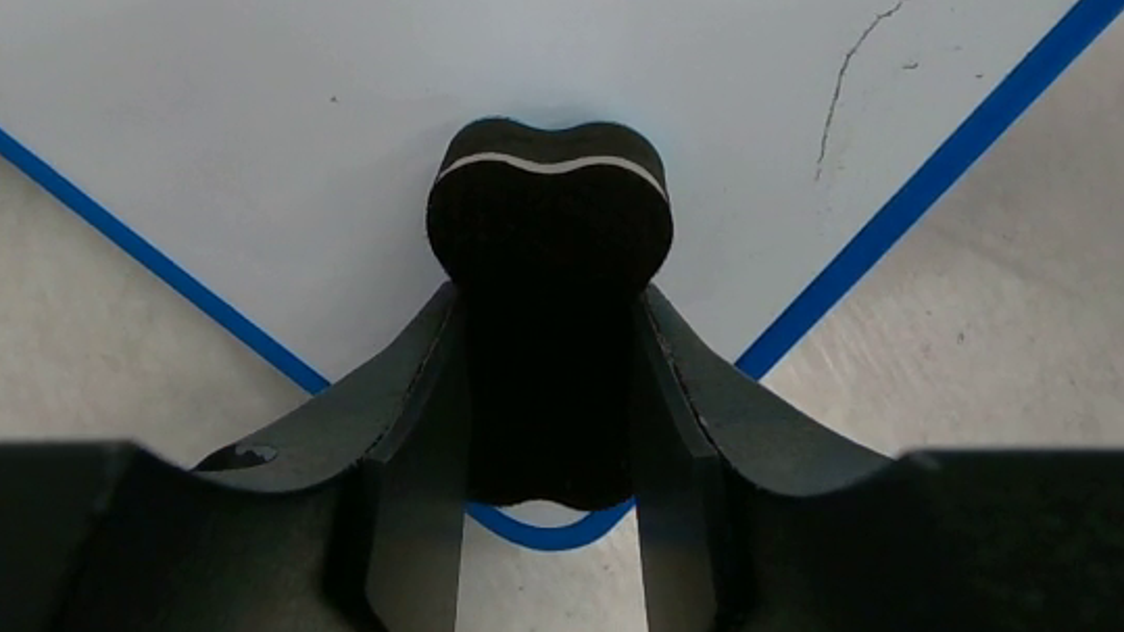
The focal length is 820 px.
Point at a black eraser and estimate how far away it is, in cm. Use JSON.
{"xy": [549, 215], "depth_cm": 12.4}
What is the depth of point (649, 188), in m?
0.123
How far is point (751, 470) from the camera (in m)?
0.069
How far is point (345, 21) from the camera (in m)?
0.157
